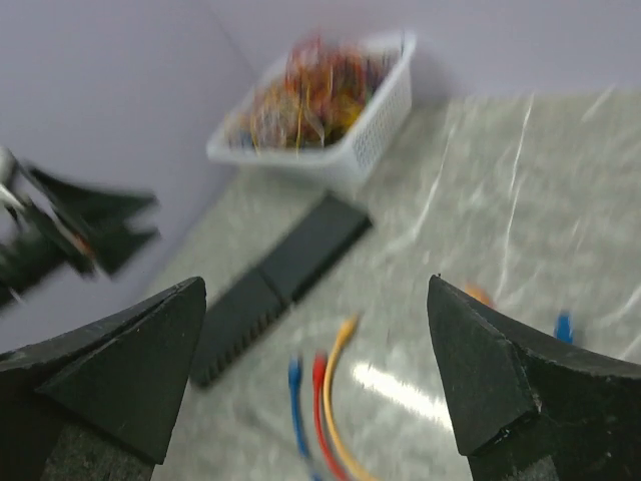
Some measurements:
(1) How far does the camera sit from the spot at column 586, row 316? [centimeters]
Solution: ~34.9 cm.
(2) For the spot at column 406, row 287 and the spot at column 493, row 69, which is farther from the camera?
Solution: The spot at column 493, row 69.
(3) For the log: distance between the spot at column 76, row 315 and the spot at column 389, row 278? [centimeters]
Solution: ~58.6 cm.
